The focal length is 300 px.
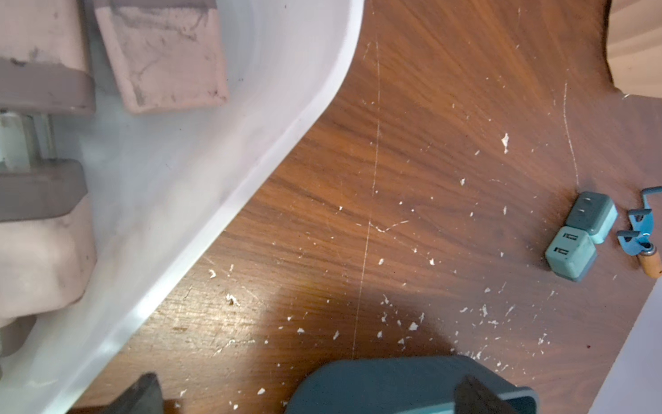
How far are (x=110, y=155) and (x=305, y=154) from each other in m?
0.10

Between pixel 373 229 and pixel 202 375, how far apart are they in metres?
0.14

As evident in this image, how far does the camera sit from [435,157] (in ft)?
0.76

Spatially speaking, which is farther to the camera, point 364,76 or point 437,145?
point 437,145

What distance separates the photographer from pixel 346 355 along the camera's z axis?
0.779 feet

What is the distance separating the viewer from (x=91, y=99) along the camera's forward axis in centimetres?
10.1

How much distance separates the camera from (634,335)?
0.63 metres

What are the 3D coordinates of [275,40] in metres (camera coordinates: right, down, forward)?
(-0.026, -0.071, 0.134)

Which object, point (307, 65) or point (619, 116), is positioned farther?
point (619, 116)

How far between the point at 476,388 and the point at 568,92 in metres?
0.31

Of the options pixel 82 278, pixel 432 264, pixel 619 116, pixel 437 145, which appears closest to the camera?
pixel 82 278

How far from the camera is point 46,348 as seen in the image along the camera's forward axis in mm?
114

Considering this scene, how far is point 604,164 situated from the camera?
0.37m

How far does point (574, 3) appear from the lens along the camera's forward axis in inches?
10.43

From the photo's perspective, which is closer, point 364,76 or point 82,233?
point 82,233

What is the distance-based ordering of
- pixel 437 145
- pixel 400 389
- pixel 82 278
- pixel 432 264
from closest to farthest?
pixel 82 278 < pixel 400 389 < pixel 437 145 < pixel 432 264

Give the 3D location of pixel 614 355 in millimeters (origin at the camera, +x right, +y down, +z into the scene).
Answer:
(529, 260, 617)

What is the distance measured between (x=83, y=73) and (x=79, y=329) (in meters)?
0.09

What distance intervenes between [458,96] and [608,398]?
73.0 centimetres

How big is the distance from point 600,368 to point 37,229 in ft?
2.68

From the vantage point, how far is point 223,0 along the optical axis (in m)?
0.13

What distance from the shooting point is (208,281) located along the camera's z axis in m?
0.16

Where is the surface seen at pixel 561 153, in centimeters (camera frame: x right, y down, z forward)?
(22.6, -5.0, 31.8)
